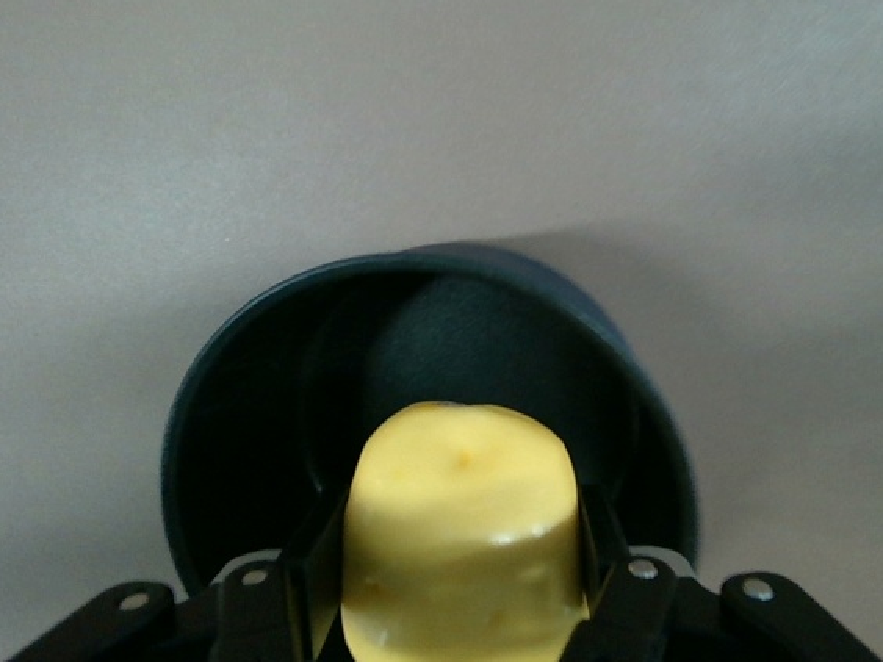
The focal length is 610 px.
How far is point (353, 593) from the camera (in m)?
0.132
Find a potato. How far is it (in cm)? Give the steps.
Position in the image: (457, 531)
Edge pixels: (343, 532), (578, 532)
Apparent span = 578 − 343 = 235 px
True span ≈ 5.2 cm
Distance from the camera = focal length × true span / apparent span = 610 × 5.2 / 235 = 13.5 cm
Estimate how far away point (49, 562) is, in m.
0.303
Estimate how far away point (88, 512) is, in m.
0.296
